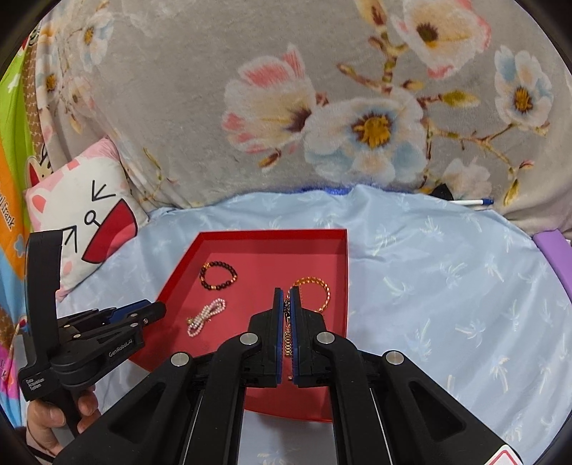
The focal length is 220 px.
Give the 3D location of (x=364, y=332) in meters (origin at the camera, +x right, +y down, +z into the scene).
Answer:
(0.089, 0.105, 0.228)

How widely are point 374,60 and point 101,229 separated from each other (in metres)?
0.647

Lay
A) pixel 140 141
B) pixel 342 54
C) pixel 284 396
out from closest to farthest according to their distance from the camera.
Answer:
pixel 284 396, pixel 342 54, pixel 140 141

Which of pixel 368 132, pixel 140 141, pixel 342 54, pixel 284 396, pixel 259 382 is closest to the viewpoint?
pixel 259 382

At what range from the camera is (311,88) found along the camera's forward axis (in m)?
0.278

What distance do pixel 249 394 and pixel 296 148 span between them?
0.382 m

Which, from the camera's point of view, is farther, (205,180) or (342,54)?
(205,180)

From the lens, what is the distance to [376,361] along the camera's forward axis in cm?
6.8

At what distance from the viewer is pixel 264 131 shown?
0.353 meters

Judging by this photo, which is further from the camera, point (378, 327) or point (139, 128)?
point (139, 128)

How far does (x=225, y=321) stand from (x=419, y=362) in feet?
0.808

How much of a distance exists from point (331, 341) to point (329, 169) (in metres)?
0.368

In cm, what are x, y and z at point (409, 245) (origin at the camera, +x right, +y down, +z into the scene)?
(17.9, 0.8, 29.0)

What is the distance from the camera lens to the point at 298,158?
392 mm

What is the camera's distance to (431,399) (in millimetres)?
44

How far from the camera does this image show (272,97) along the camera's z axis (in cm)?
29.9

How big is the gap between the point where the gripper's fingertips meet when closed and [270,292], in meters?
0.174

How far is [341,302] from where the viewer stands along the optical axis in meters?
0.264

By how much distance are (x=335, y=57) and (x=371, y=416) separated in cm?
35.9

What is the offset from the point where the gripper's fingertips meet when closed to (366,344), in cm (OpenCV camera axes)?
(8.7, 7.9, 8.7)

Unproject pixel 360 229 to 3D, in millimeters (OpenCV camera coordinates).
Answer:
(111, -17, 324)

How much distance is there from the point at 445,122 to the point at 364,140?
15.0 centimetres

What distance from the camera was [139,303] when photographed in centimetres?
19.9

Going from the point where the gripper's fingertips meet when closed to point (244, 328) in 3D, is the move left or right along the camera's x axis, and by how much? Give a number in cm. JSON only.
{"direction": "left", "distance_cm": 5.5}

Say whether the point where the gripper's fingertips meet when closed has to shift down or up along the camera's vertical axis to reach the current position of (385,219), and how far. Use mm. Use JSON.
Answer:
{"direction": "up", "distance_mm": 71}

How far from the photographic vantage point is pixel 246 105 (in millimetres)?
316

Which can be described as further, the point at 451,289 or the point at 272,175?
the point at 272,175
